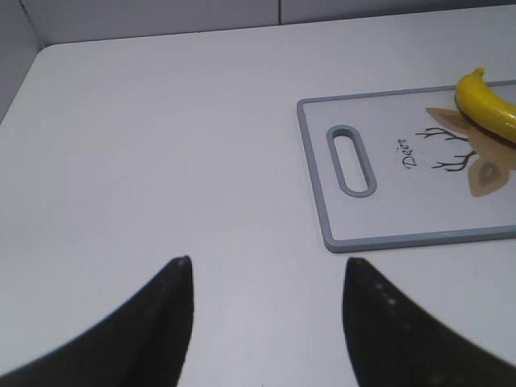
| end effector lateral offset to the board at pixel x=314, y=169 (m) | right: 0.057 |
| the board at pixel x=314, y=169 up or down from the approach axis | down |
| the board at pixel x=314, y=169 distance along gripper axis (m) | 0.317 |
